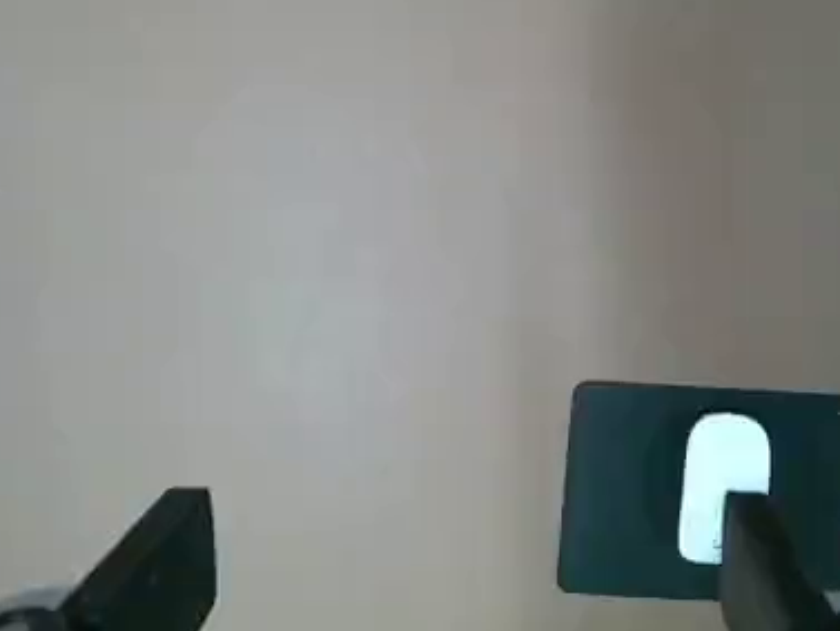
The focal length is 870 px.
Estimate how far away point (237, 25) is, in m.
0.539
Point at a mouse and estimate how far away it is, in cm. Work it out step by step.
Location: (727, 449)
Edges: (682, 485), (759, 492)
Size in pixels = √((759 - 682)² + (492 - 485)²) = 77 px
True size ≈ 5.4 cm
Distance from the camera = focal length × true size / size in pixels = 870 × 5.4 / 77 = 61.0 cm
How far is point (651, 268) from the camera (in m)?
0.574
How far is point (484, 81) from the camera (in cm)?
54.8
